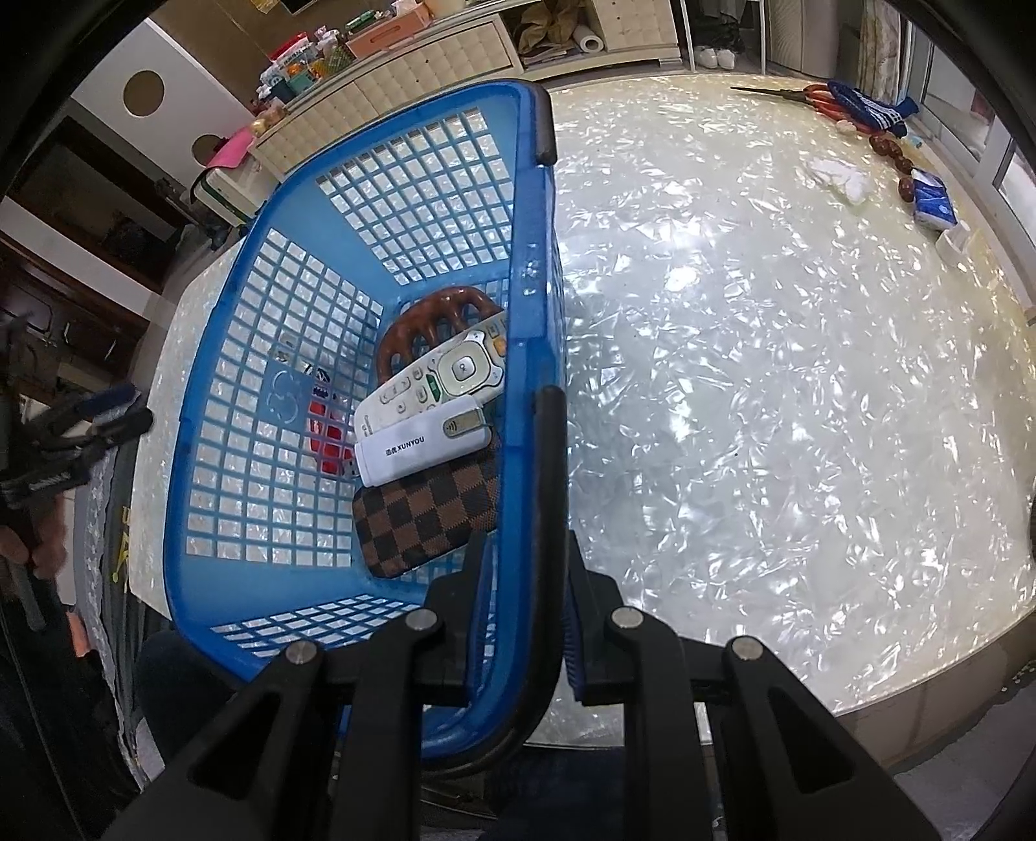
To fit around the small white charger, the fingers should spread 3.1 cm.
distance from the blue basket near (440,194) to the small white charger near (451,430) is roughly 15.9 cm
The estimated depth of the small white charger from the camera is 21.7 cm.
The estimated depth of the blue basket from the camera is 22.2 cm.
